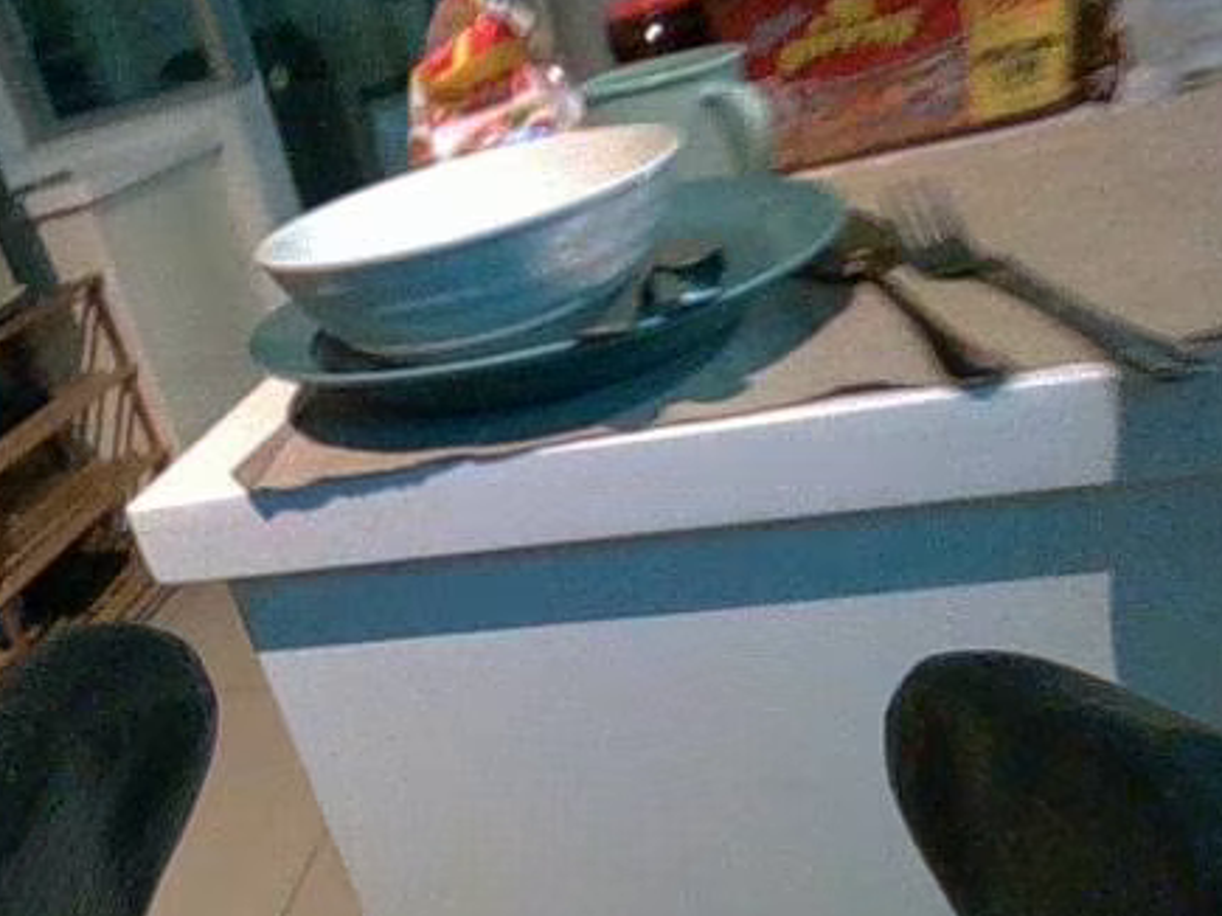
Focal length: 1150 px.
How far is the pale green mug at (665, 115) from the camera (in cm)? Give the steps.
True span ≈ 8.7 cm
Opposite edges: (588, 122), (767, 106)
Span in the image = √((767 − 588)² + (122 − 106)²) = 180 px
Distance from the camera = focal length × true span / span in the image = 1150 × 8.7 / 180 = 55.6 cm
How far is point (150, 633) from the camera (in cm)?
9.4
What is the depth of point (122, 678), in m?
0.086
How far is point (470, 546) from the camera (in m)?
0.392
